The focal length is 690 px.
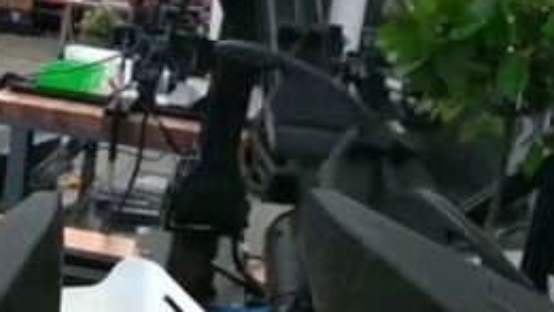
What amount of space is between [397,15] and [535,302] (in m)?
0.62

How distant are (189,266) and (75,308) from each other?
241 mm

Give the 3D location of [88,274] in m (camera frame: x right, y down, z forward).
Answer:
(-0.223, 0.142, 0.799)

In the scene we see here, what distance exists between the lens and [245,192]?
775mm

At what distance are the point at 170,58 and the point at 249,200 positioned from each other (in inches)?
43.51

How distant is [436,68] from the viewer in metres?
0.66

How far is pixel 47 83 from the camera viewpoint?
1.92 meters

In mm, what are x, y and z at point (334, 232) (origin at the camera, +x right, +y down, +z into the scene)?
(7, 10, 97)

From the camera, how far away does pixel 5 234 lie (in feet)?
0.27

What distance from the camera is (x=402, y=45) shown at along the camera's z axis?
2.186ft

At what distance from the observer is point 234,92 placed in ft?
2.47

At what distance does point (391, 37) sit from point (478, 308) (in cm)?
61.7

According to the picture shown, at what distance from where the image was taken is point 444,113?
27.21 inches

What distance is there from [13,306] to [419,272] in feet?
0.14

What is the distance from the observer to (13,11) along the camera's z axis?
205.66 inches

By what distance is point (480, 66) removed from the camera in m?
0.66

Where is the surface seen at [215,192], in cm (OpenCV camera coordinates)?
(-7.0, 4.0, 77.0)

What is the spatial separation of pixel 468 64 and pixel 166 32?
1.38m
